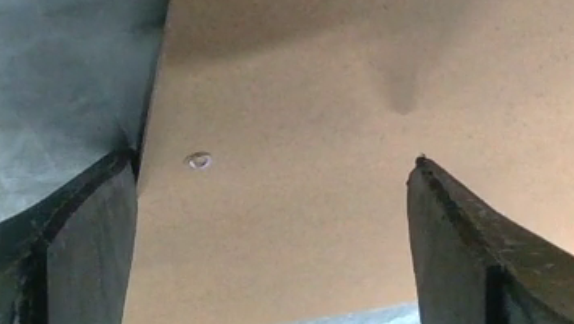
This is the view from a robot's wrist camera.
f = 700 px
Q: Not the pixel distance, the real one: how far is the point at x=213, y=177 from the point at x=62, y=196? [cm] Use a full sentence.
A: The distance of the point at x=213, y=177 from the point at x=62, y=196 is about 5.1 centimetres.
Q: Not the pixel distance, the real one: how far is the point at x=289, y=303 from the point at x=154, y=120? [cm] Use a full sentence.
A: The distance of the point at x=289, y=303 from the point at x=154, y=120 is about 10.7 centimetres.
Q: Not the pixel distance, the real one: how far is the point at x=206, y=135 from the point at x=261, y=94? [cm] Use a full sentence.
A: The distance of the point at x=206, y=135 from the point at x=261, y=94 is about 1.5 centimetres.
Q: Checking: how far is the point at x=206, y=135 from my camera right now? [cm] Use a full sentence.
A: Looking through the camera, the point at x=206, y=135 is about 15.0 centimetres away.
